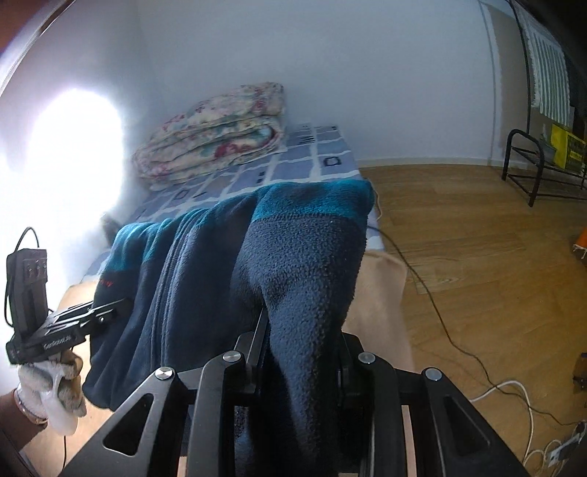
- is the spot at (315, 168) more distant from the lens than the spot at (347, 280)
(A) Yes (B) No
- A
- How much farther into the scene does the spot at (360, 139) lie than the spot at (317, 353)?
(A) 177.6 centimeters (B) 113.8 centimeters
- B
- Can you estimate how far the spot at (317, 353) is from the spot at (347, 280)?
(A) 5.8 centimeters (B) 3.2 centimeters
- B
